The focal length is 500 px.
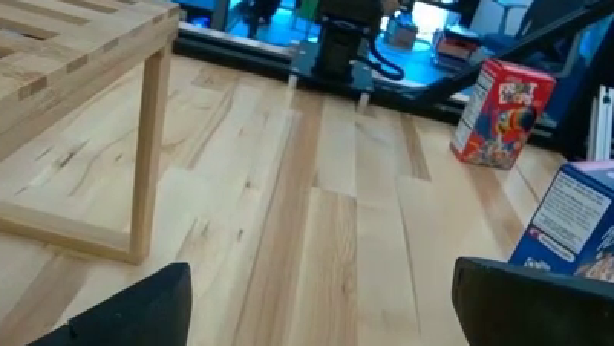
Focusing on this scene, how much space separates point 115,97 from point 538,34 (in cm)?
59.0

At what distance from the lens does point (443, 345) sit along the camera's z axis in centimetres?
34.2

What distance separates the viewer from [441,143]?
70.6cm

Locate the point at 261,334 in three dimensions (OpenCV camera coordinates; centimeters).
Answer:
(-2.9, 10.1, 30.5)

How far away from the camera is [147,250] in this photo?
335 mm

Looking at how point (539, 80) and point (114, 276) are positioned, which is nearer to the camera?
point (114, 276)

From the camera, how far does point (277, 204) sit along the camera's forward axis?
1.477 feet

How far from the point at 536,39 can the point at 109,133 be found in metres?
0.60

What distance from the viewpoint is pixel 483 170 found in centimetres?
64.9

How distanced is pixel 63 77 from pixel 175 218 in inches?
9.48

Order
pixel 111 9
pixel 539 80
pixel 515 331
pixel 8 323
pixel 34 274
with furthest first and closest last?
pixel 539 80 > pixel 34 274 > pixel 8 323 > pixel 111 9 > pixel 515 331

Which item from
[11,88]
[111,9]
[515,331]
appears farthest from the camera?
[111,9]

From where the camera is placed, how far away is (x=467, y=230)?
1.640ft

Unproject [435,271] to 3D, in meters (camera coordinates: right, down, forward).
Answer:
(0.108, 0.084, 0.421)

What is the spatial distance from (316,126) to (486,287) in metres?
0.55

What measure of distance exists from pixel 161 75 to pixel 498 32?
3.80m

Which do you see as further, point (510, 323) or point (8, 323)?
point (8, 323)

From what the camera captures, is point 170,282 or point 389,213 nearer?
point 170,282

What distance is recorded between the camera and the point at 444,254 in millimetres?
447

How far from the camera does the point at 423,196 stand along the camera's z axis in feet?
1.78

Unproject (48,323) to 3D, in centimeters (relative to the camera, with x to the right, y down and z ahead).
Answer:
(-14.8, 8.6, 26.9)

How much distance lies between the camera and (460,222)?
509 millimetres

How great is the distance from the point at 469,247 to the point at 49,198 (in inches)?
14.44
